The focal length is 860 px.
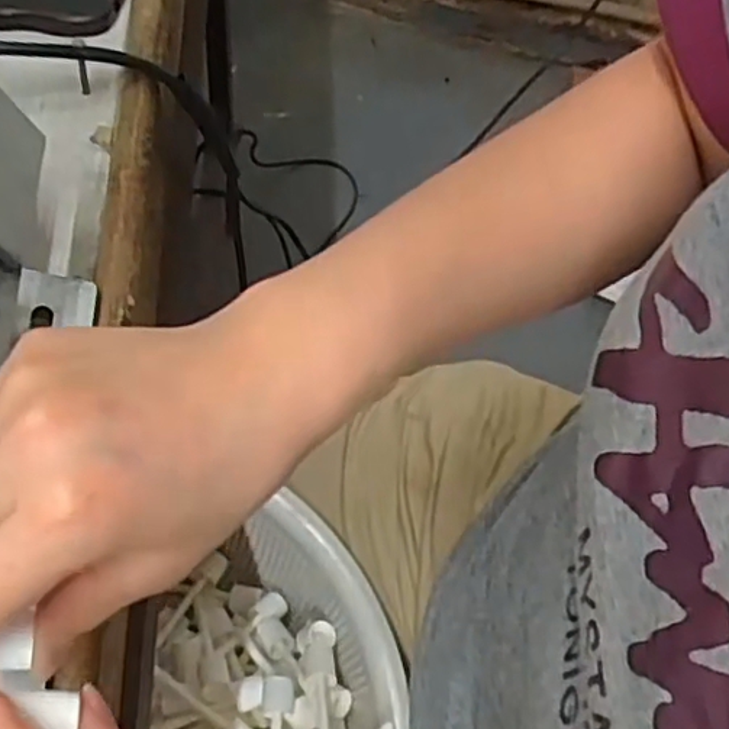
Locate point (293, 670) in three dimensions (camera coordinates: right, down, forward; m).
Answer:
(-0.045, 0.191, 0.533)

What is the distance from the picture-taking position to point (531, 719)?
0.268 metres

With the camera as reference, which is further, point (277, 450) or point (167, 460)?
point (277, 450)

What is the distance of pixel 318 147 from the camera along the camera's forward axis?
1667 millimetres

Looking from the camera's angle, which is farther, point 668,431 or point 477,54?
point 477,54

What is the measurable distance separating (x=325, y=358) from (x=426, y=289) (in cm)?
4.4

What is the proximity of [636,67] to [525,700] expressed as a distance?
0.740 ft

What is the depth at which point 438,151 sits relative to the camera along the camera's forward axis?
1667mm

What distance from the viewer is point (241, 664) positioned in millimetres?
551

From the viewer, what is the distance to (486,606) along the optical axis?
0.339 metres

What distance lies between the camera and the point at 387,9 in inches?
64.76

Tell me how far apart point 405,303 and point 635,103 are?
11.8 cm

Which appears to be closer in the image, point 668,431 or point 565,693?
point 668,431

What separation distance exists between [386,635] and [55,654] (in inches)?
10.46

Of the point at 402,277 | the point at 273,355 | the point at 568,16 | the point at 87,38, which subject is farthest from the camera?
the point at 568,16

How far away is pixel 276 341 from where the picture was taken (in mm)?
249

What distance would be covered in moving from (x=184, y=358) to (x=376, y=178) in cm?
150.6

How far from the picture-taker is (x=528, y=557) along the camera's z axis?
0.309 m

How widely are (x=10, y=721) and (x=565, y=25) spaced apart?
1.603 metres

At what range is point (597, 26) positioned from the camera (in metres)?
1.516

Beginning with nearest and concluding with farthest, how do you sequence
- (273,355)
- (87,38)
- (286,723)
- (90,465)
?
1. (90,465)
2. (273,355)
3. (87,38)
4. (286,723)

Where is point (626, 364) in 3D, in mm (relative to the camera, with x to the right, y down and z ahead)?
(69, 0, 236)

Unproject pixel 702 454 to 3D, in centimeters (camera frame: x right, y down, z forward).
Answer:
(7.5, 2.0, 19.9)
